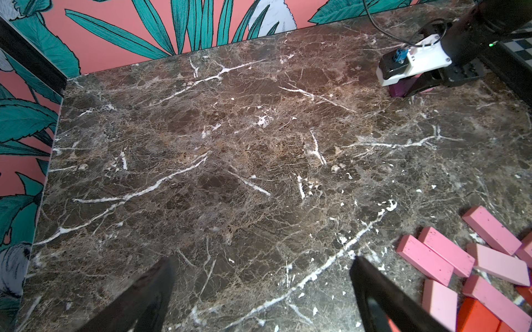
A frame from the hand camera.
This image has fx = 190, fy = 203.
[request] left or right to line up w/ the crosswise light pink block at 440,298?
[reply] right
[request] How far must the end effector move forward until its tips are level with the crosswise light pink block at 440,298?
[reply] 74 mm
